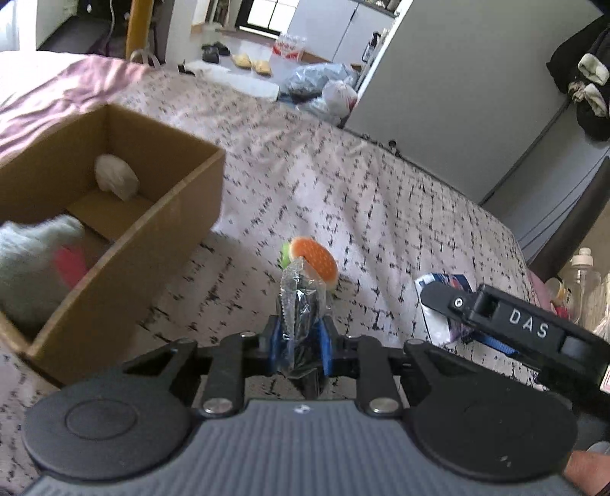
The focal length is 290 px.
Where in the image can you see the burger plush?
[315, 260]

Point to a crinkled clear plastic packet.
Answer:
(299, 301)

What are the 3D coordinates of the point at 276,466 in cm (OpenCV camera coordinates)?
(-0.5, 3.9, 4.1)

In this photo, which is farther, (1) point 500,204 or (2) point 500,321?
(1) point 500,204

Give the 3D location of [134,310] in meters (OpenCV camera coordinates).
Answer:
(-0.111, 0.037, 0.162)

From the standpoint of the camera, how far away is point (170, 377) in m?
0.068

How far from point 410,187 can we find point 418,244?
12.5 centimetres

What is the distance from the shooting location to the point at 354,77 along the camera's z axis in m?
1.287

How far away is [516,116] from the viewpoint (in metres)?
0.968

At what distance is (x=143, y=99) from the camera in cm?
36.7

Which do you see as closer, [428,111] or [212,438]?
[212,438]

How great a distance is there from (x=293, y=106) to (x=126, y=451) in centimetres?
160.1

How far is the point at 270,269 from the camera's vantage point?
0.260m

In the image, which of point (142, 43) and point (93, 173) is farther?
point (142, 43)

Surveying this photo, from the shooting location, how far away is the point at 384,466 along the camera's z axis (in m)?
0.041

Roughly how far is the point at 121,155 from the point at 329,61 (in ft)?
7.919

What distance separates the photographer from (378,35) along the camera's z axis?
1.164 meters

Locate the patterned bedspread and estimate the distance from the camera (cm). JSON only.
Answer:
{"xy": [381, 198], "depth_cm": 38.6}

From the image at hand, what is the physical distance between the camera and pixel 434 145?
1263 mm

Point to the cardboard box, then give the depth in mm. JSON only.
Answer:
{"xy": [179, 233], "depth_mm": 185}

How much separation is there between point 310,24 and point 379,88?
1348 mm
